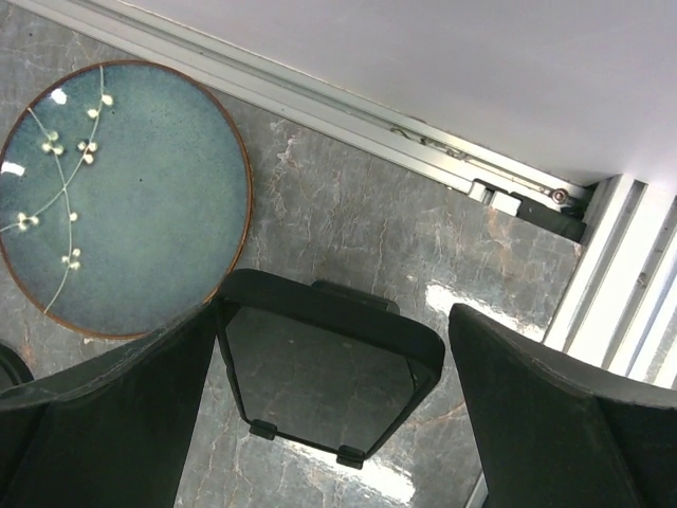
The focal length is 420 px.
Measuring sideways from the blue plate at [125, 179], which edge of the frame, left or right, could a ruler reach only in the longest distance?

right

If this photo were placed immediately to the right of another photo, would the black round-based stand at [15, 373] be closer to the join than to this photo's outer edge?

yes

